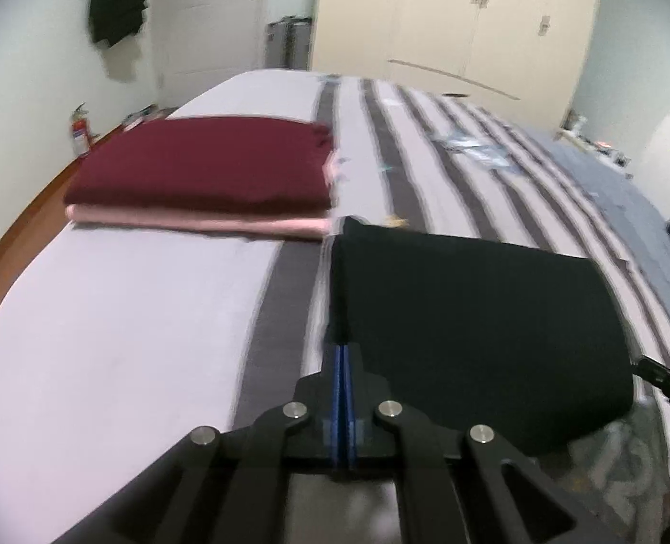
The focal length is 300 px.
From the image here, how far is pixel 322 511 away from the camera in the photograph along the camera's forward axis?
11.8 centimetres

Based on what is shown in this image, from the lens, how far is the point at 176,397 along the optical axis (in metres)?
0.150

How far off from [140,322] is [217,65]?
6.997ft

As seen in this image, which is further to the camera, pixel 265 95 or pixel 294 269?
pixel 265 95

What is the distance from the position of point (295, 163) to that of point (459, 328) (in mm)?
193

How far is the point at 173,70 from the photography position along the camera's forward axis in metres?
1.550

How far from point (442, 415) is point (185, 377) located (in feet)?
0.489

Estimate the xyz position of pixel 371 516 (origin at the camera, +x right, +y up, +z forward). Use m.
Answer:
(0.019, -0.132, 0.118)

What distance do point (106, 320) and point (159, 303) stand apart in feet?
0.160

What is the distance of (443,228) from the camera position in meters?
0.294

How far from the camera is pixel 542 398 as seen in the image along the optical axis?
4.95 inches

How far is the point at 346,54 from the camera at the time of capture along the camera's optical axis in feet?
3.791

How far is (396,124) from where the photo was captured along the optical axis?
50.6 cm

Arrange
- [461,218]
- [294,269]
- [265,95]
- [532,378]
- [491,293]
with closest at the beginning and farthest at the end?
[532,378], [491,293], [294,269], [461,218], [265,95]

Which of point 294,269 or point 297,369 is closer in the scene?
point 297,369

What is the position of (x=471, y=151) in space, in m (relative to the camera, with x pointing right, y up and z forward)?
(0.252, 0.224, 0.477)

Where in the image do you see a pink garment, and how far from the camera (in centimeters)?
(195, 225), 24.0 centimeters

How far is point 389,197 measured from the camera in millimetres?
318
